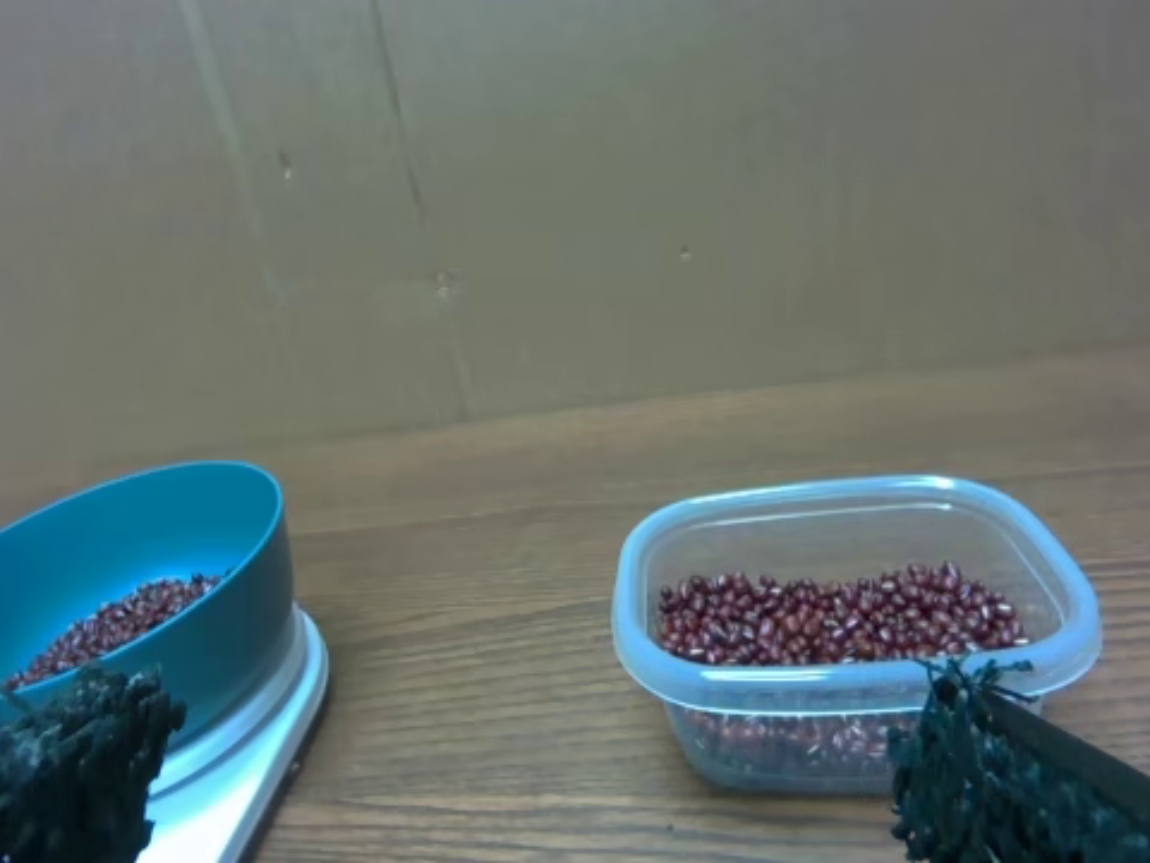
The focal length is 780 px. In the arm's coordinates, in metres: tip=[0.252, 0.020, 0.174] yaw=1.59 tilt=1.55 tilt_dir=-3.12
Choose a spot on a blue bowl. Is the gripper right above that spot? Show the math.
Blue bowl: at (185, 518)
Going straight down, the gripper lands: below the picture
Offset right in the picture ~ -0.213 m
Offset up in the picture ~ 0.276 m
Picture right, in the arm's axes = (cos(yaw), sin(yaw)) = (cos(1.59), sin(1.59)) = (-0.019, 1.000)
Picture up, in the arm's axes = (-sin(yaw), cos(yaw)) = (-1.000, -0.019)
Move = offset right * picture right + offset up * picture up = -0.213 * (-0.019, 1.000) + 0.276 * (-1.000, -0.019) = (-0.272, -0.218) m
Goal = tip + move = (0.252, 0.020) + (-0.272, -0.218) = (-0.020, -0.198) m
Length of the move = sqrt((-0.272)**2 + (-0.218)**2) = 0.349 m
Lined up (within 0.02 m)? 0.349 >= 0.02, so no
